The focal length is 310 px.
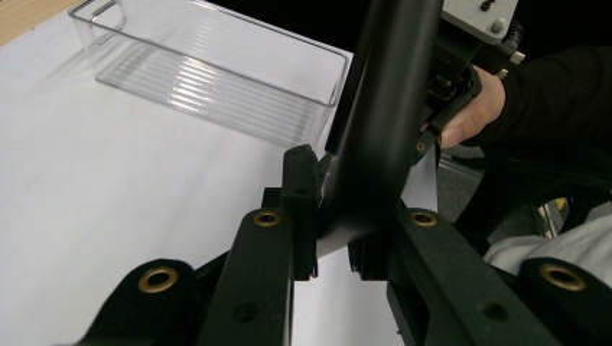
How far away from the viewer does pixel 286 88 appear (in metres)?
0.40

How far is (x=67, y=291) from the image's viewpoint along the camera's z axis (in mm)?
217

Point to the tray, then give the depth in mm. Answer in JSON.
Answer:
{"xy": [217, 77], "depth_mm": 383}

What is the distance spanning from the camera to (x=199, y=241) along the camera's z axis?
262 mm

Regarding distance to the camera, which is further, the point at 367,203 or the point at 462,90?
the point at 462,90

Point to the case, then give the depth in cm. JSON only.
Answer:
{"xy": [378, 123], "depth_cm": 6.6}

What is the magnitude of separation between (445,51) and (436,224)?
15.1 cm

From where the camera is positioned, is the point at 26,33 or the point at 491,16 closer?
the point at 491,16

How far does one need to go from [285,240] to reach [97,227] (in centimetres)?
24.2

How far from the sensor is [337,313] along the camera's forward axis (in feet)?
0.83

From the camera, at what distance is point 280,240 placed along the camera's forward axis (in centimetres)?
7.0

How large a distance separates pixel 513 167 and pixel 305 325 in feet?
1.06

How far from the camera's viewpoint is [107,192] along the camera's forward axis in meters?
0.27

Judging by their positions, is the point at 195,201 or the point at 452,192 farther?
the point at 452,192

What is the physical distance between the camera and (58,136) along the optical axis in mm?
287

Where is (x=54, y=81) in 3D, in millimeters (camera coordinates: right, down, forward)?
(-261, -95, 321)

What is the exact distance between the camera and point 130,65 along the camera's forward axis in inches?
14.14

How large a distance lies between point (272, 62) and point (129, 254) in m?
0.30

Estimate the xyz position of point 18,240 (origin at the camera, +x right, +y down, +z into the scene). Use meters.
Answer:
(-0.212, 0.049, 0.229)
